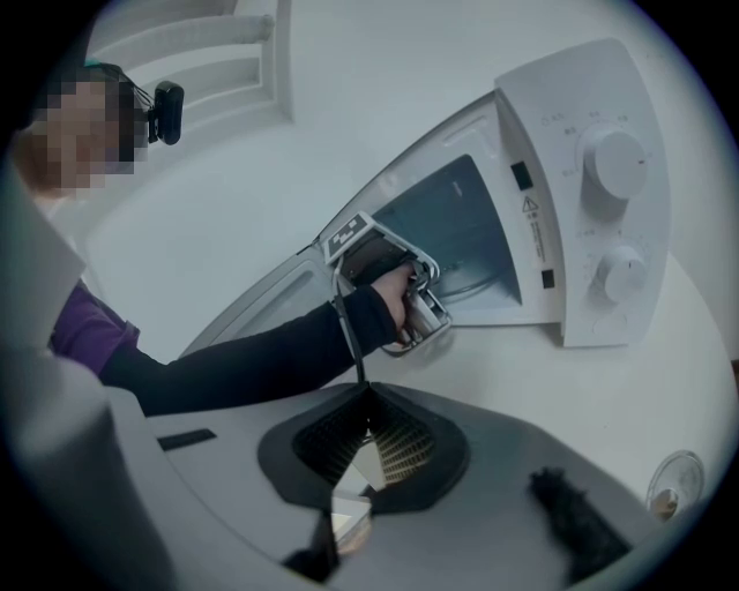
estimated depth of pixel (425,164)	13.5 cm.
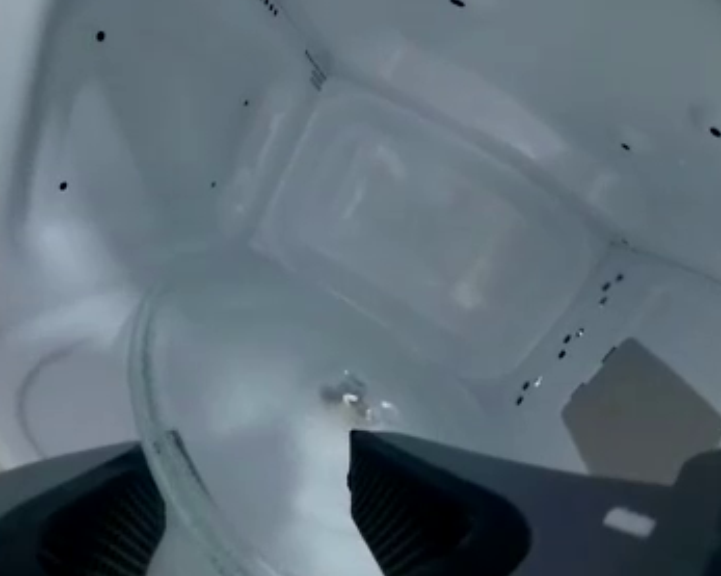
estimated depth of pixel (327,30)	16.6 cm.
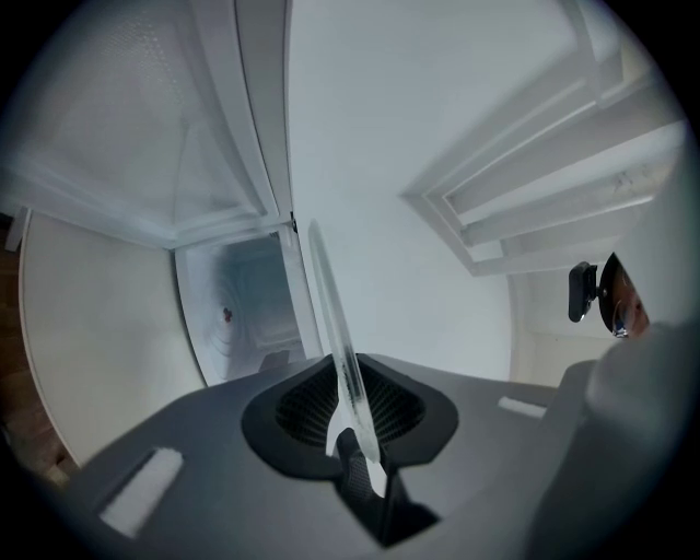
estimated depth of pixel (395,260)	76.2 cm.
